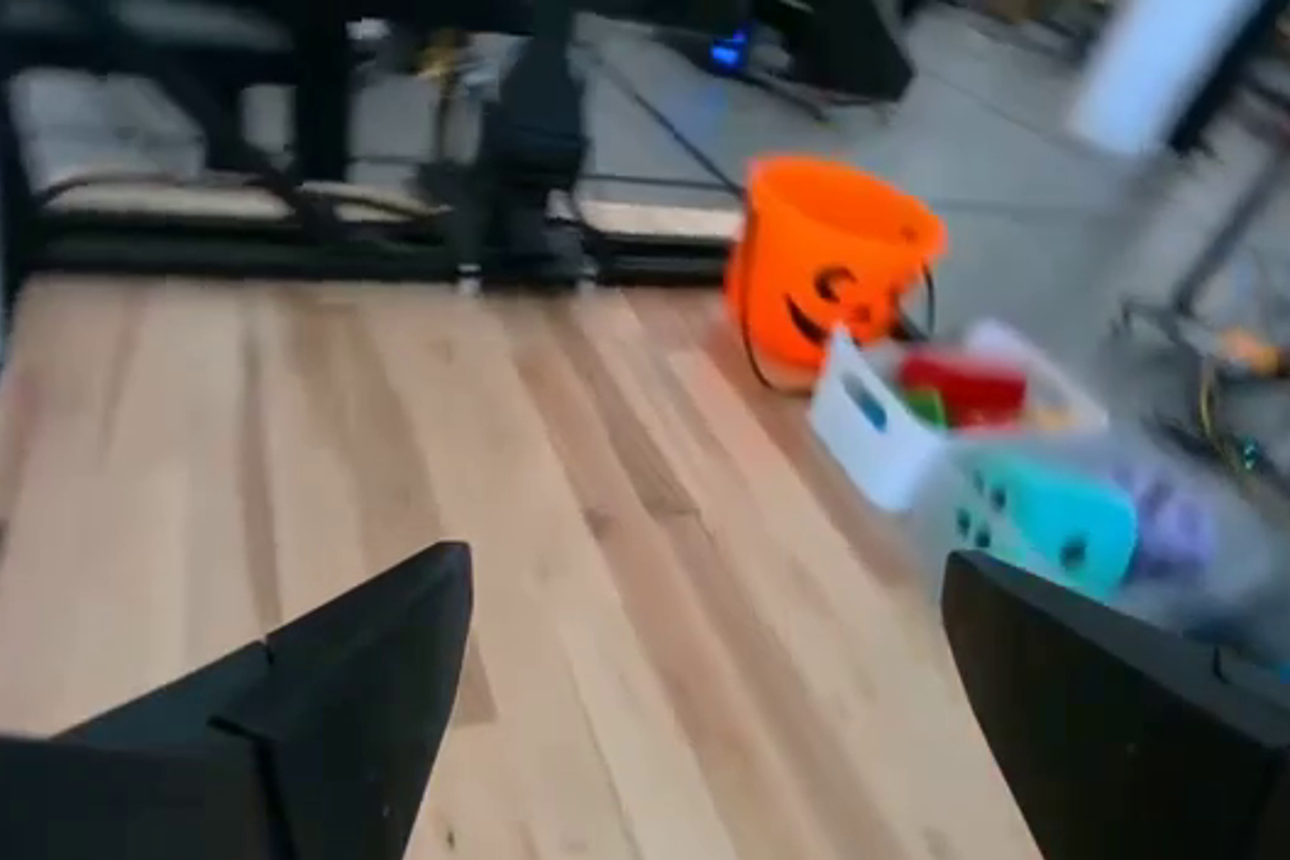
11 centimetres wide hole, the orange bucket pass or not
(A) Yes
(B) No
B
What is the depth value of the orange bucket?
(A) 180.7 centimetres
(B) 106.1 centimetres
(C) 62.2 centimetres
C
